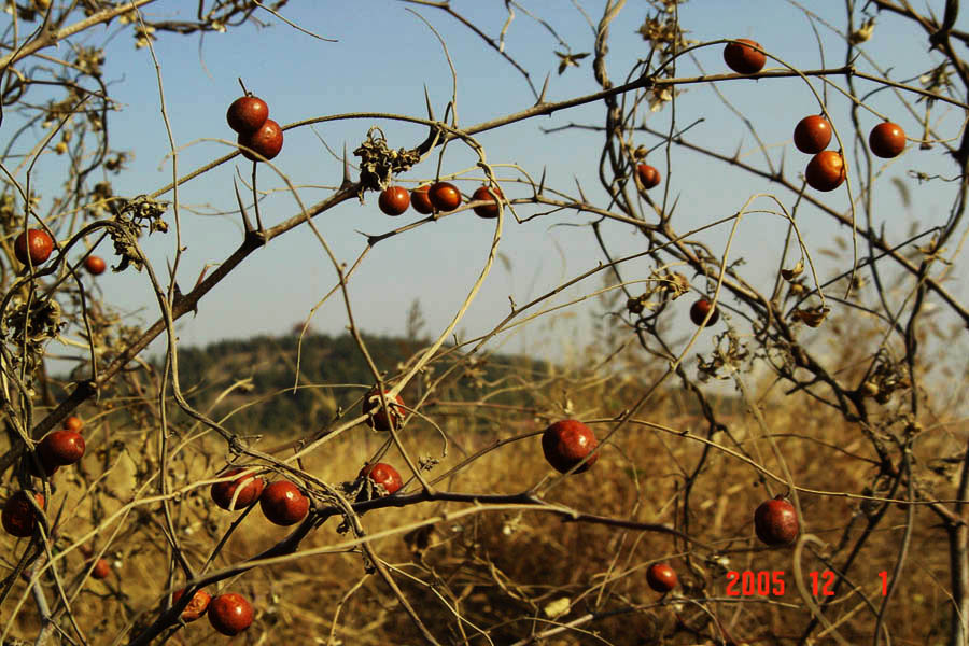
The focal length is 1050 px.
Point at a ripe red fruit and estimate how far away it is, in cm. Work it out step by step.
Location: (569, 445)
Opposite edges: (542, 437), (598, 454)
Size in the image = sqrt((598 - 542)^2 + (454 - 437)^2) = 59 px
Real size ≈ 2.0 cm
Depth = focal length * real size / size in the image = 1050 * 2.0 / 59 = 35.6 cm
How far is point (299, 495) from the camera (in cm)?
36.7
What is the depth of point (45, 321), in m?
0.394
